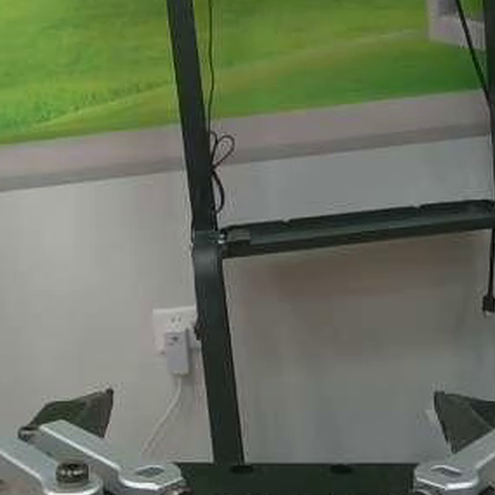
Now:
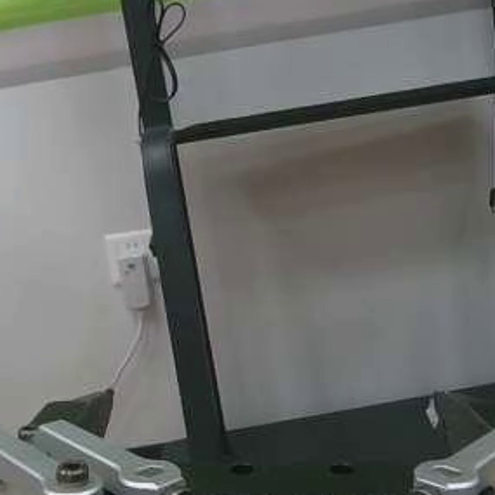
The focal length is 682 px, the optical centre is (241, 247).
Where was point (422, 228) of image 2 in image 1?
[427, 318]
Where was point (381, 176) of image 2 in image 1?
[392, 272]
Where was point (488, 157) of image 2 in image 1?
[486, 260]
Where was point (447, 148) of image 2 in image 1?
[450, 251]
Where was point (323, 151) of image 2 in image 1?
[344, 249]
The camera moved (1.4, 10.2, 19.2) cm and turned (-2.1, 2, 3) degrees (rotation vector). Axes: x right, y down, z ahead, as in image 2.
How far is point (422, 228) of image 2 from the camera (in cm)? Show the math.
Same point in image 1: (427, 318)
Lens distortion: small
Corrected for the turn = (427, 318) rotated by (2.1, -2, -3) degrees = (404, 283)
Shift in y = 283 - 228 = 55 px
Pixels from centre = 283 - 247 = 36 px
Depth = (focal length · move down - pixels from centre · move ahead) / shift = (682 · 10.2 - 36 · 19.2) / 55 = (6956.4 - 691.2) / 55 = 6265.2 / 55 = 113.9 cm
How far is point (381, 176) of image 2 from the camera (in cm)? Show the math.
Same point in image 1: (392, 272)
Lens distortion: small
Corrected for the turn = (392, 272) rotated by (2.1, -2, -3) degrees = (368, 240)
Shift in y = 240 - 176 = 64 px
Pixels from centre = 240 - 247 = -7 px
Depth = (focal length · move down - pixels from centre · move ahead) / shift = (682 · 10.2 - (-7) · 19.2) / 64 = (6956.4 - (-134.4)) / 64 = 7090.8 / 64 = 110.8 cm
